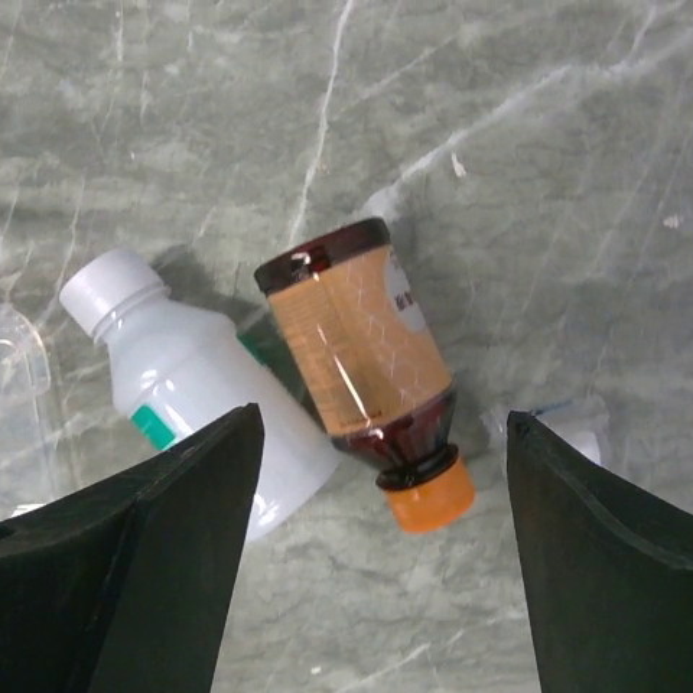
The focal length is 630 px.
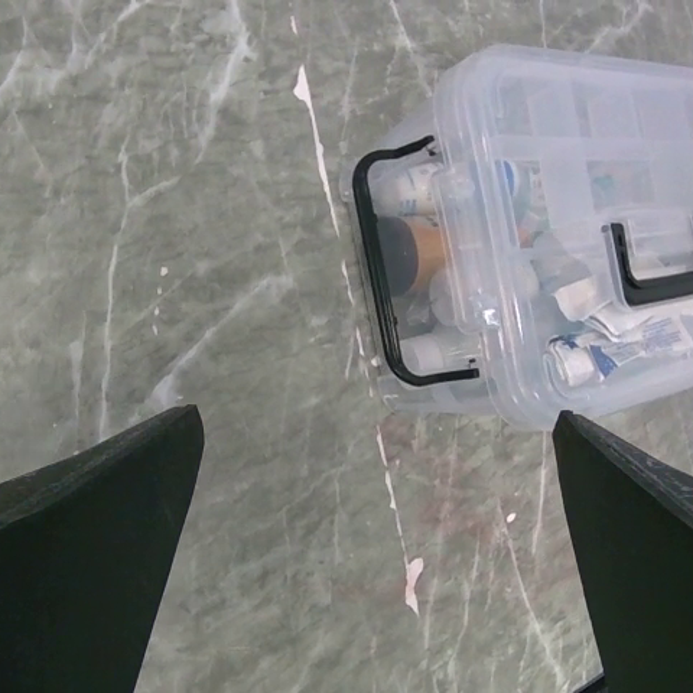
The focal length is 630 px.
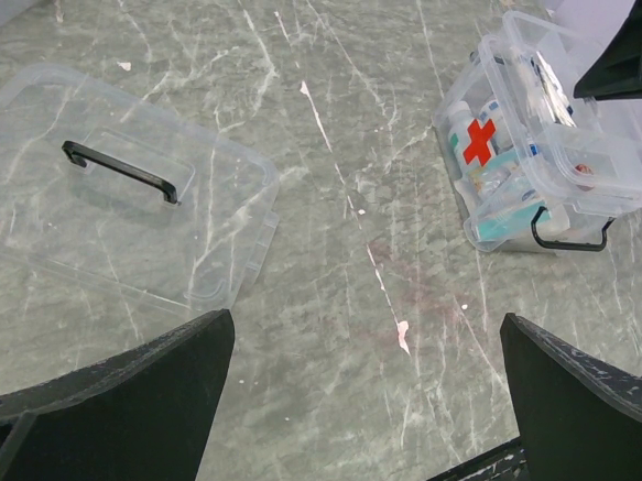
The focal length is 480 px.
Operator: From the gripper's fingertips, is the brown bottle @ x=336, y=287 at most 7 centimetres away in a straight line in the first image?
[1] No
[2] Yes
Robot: [2] Yes
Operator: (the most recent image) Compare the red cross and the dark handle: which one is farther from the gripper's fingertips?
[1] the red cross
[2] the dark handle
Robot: [1] the red cross
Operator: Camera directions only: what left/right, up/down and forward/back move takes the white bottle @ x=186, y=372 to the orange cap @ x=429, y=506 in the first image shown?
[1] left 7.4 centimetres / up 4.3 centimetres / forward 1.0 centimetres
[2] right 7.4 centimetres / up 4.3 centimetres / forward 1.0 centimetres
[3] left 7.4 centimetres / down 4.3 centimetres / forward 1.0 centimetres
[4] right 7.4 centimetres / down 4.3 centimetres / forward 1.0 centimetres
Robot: [4] right 7.4 centimetres / down 4.3 centimetres / forward 1.0 centimetres
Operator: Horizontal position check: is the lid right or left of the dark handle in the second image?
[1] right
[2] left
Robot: [1] right
